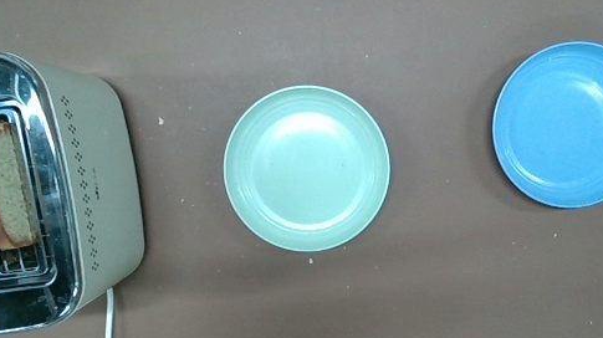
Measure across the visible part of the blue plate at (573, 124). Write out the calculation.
Actual size ~ 19.5 cm
Edges: (574, 42), (574, 206)
Size in the image = 206 - 42 = 164 px
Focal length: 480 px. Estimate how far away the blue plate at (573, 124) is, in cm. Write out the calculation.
Depth = focal length * actual size / size in the image = 480 * 19.5 / 164 = 57.1 cm
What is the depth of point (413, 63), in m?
0.582
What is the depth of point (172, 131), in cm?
58.9
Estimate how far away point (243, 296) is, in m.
0.614
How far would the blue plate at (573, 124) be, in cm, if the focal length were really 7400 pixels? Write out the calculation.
Depth = focal length * actual size / size in the image = 7400 * 19.5 / 164 = 879.9 cm
